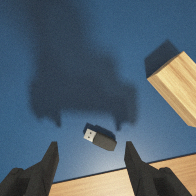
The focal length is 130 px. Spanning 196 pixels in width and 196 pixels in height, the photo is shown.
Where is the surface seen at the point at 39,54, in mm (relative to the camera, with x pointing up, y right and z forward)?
(56, -75, 162)

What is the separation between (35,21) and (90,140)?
167 millimetres

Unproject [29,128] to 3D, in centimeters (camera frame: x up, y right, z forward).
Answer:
(-3.8, -8.5, 15.8)

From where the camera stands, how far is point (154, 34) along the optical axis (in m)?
0.16

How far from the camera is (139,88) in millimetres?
159

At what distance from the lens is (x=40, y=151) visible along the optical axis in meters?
0.16

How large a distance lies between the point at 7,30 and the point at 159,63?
200mm

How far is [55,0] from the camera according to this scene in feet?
0.54

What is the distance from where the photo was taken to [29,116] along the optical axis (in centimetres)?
15.8

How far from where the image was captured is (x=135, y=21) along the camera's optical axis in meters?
0.16

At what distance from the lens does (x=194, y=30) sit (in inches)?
6.35

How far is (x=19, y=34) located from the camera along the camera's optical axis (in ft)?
0.54

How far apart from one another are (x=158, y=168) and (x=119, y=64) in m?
0.13

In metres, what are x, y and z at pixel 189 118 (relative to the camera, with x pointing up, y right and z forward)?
(-0.022, 0.098, 0.141)

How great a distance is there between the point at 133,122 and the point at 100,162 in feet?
0.20

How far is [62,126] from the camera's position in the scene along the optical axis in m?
0.16

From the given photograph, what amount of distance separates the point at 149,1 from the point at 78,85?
0.14m

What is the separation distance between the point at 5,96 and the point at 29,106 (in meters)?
0.03
